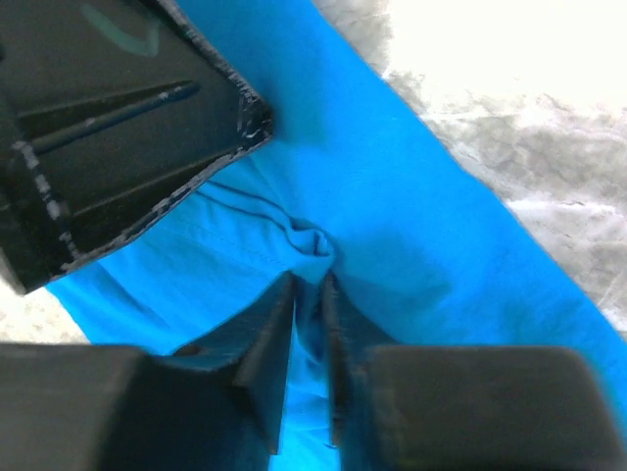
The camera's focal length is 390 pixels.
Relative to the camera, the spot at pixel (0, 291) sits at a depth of 27.7 cm.
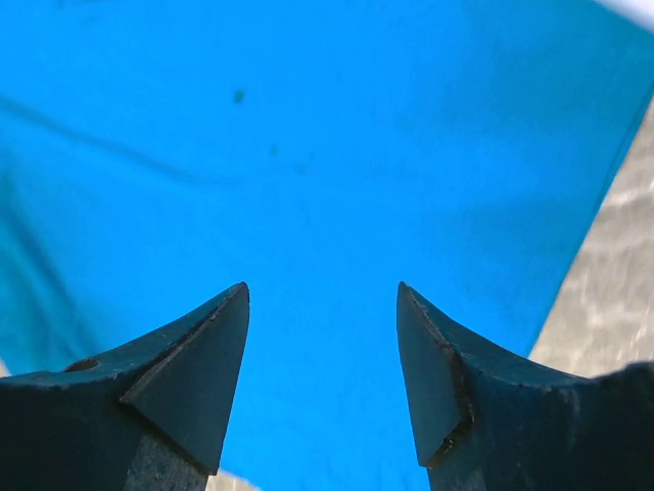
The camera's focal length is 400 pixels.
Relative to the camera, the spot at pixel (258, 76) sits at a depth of 28.0 cm.
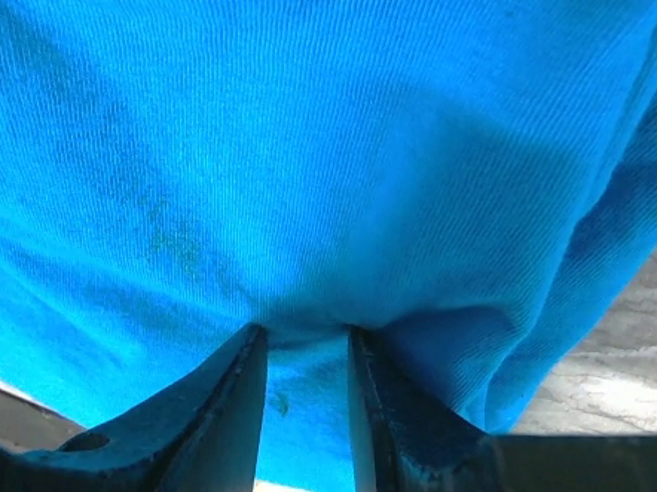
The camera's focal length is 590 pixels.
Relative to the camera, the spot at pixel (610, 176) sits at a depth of 8.8 cm.
